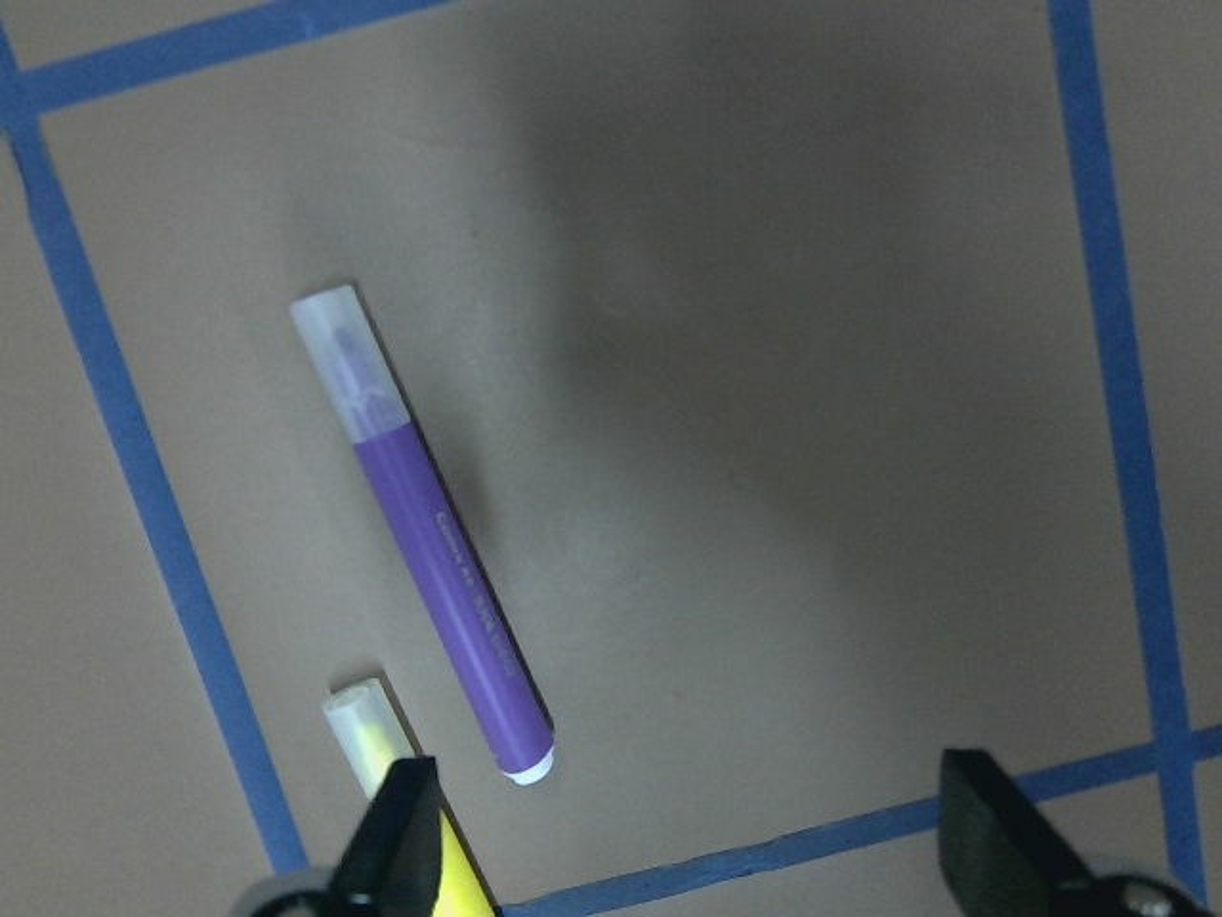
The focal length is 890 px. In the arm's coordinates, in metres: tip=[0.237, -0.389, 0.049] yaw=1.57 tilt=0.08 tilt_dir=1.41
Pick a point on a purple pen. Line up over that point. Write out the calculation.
Purple pen: at (333, 325)
Where the gripper would land: (648, 660)
Gap right in the picture ≈ -0.072 m
Gap up in the picture ≈ 0.084 m
Picture right, in the arm's axes = (cos(yaw), sin(yaw)) = (cos(1.57), sin(1.57)) = (0.001, 1.000)
Picture up, in the arm's axes = (-sin(yaw), cos(yaw)) = (-1.000, 0.001)
Move = gap right × picture right + gap up × picture up = -0.072 × (0.001, 1.000) + 0.084 × (-1.000, 0.001) = (-0.084, -0.072) m
Goal = tip + move = (0.237, -0.389) + (-0.084, -0.072) = (0.153, -0.461) m
Length of the move = √((-0.084)² + (-0.072)²) = 0.111 m
Lined up before moving (within 0.02 m)? 0.111 ≥ 0.02, so no
